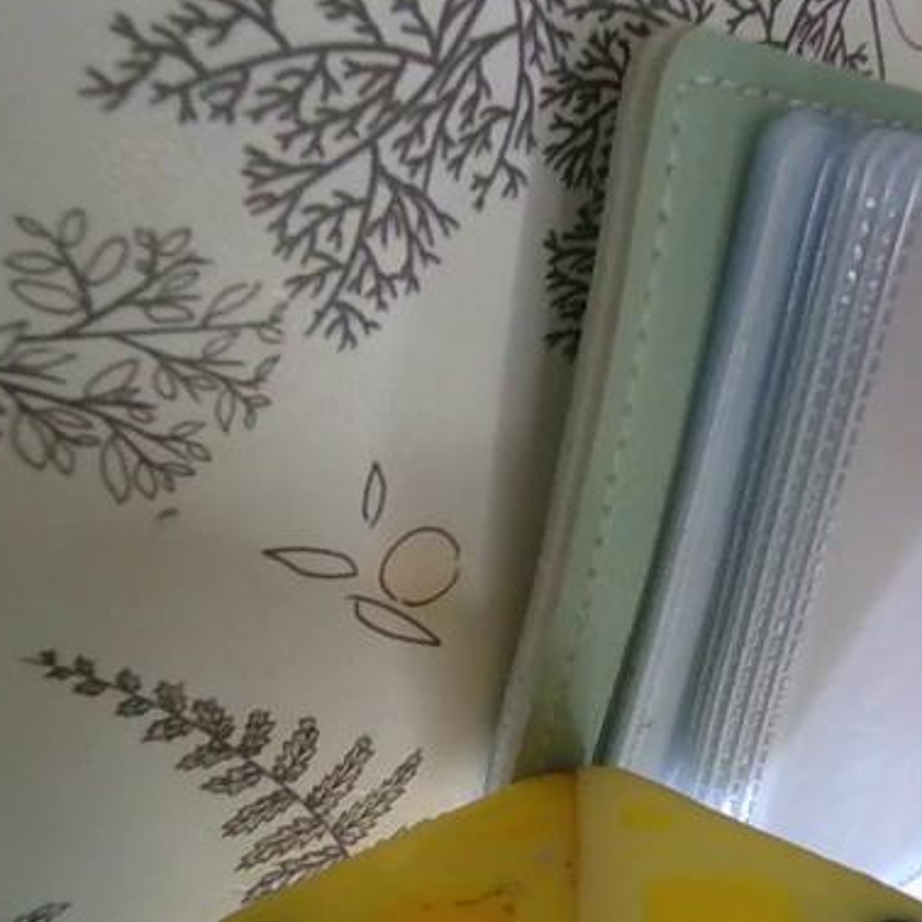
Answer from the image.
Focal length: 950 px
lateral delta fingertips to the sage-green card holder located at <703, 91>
0.9 cm to the right

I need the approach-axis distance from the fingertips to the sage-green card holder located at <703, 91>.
0.7 cm

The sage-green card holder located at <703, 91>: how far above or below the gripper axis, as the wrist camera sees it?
6.7 cm up

